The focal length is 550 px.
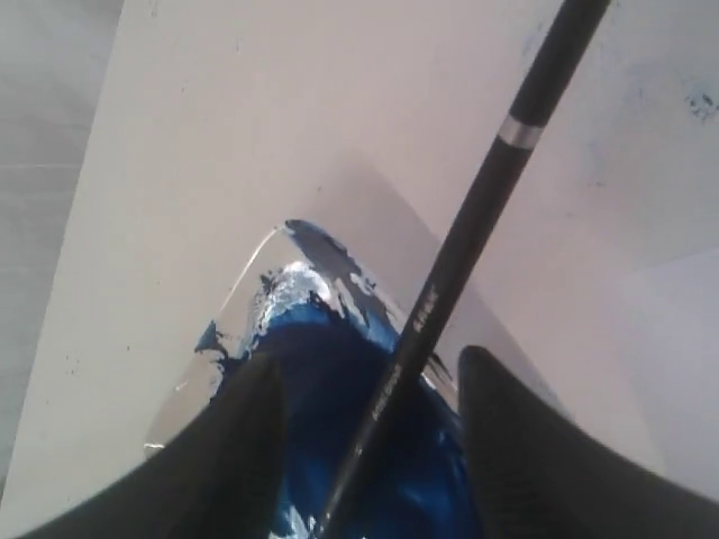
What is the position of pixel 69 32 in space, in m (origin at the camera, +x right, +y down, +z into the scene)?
(-0.226, -0.166, 0.436)

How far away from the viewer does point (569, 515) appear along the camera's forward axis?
0.203ft

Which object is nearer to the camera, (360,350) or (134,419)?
(360,350)

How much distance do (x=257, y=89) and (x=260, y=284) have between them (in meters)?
0.095

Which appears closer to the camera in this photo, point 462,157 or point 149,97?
point 462,157

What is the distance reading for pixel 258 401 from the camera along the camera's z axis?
99mm

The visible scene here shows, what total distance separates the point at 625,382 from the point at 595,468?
9.2 centimetres

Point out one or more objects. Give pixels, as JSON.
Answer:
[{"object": "brush", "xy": [449, 292]}]

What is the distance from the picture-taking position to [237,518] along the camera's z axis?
2.93 inches

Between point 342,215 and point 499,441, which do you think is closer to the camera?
point 499,441

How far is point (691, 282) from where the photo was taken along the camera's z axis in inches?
5.54

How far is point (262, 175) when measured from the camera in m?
0.271

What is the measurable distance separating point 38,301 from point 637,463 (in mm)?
650

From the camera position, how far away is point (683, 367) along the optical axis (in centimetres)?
14.3

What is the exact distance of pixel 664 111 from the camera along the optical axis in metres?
0.143

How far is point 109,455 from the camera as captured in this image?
1.448 feet

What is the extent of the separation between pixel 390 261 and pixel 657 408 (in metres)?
0.100

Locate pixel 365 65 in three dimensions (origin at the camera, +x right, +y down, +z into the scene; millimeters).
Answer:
(3, -70, 217)
